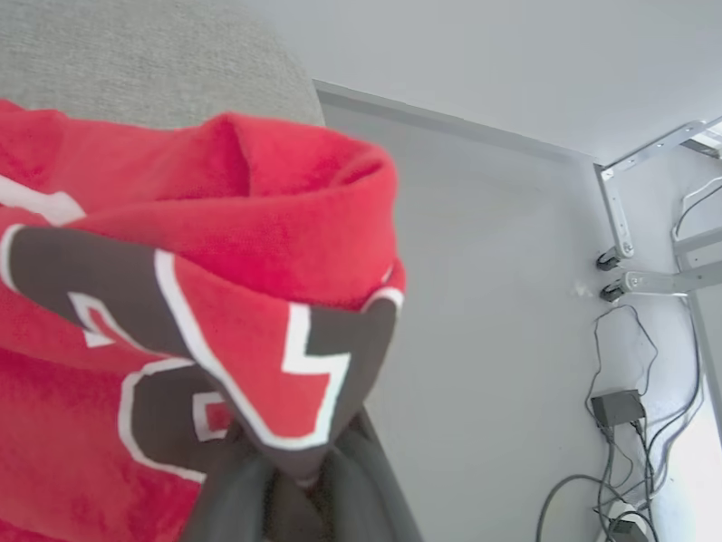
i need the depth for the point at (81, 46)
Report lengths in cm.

It's about 24.6 cm away.

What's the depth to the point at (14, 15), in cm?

It's about 22.9 cm away.

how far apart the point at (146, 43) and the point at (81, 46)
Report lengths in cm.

Estimated: 4.3 cm.

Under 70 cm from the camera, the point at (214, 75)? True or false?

True

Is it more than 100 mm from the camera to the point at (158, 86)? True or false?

True

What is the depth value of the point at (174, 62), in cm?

I'd say 28.2 cm.

